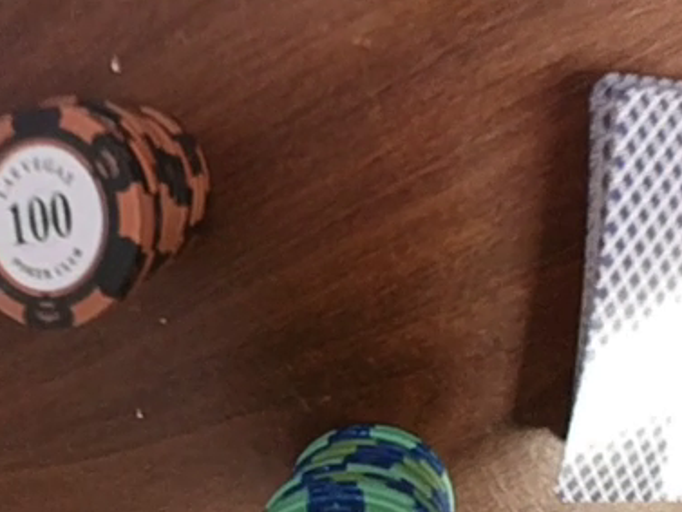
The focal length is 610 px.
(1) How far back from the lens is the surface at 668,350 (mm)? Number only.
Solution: 110
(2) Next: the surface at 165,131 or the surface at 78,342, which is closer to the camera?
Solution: surface at 165,131
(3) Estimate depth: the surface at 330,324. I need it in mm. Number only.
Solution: 137
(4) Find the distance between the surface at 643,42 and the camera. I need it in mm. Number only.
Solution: 121
